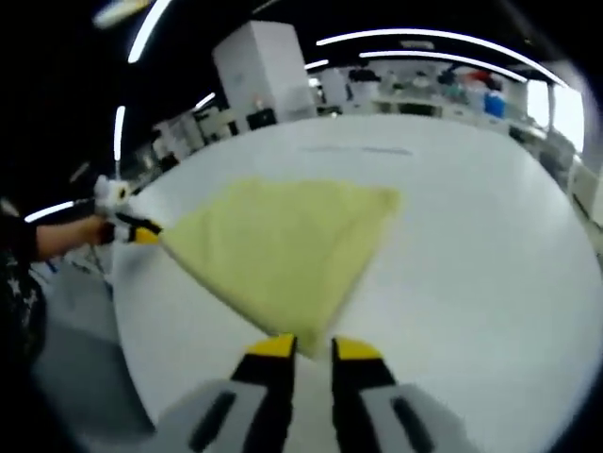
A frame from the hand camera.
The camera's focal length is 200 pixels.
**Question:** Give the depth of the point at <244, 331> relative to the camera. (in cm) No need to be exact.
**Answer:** 15

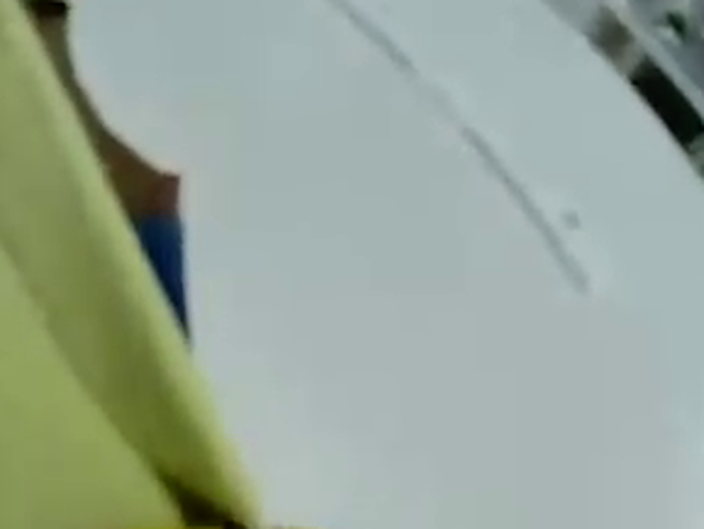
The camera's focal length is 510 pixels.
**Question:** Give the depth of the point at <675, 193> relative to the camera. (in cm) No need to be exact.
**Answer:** 53

